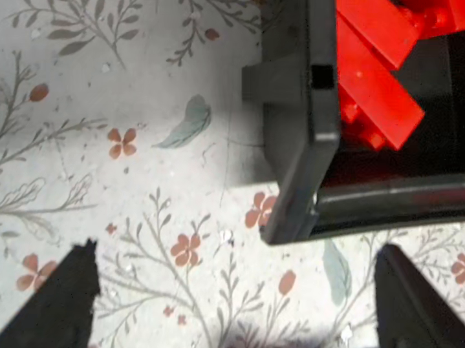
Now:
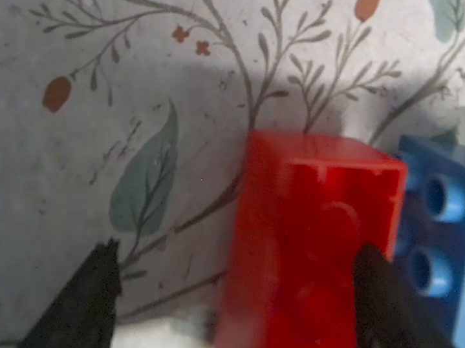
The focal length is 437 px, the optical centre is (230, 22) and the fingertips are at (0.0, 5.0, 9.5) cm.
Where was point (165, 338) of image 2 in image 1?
out of view
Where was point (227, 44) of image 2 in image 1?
[197, 316]
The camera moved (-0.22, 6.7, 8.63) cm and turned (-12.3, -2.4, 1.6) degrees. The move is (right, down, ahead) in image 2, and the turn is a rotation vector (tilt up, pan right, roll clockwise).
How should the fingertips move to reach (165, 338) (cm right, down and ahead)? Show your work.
Match in image 1: out of view, so can't triangulate
Estimated depth ≈ 11.2 cm
Right of the camera ≈ -1.7 cm
Down from the camera ≈ 7.6 cm
From the fingertips = (right, down, depth) - fingertips = (-1.7, 7.6, 11.2) - (0.0, 5.0, 9.5) = (-1.7, 2.6, 1.7) cm
Between the fingers? no
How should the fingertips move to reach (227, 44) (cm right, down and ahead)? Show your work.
Match in image 1: (197, 316)
Lens distortion: small, but non-square pixels can throw off triangulation
Estimated depth ≈ 11.2 cm
Right of the camera = (x - centre x) × depth / focal length = (227 - 230) × 11.2 / 437 = -0.1 cm
Down from the camera = (y - centre y) × depth / focal length = (44 - 22) × 11.2 / 437 = 0.6 cm
From the fingertips = (right, down, depth) - fingertips = (-0.1, 0.6, 11.2) - (0.0, 5.0, 9.5) = (-0.1, -4.4, 1.7) cm
Between the fingers? no
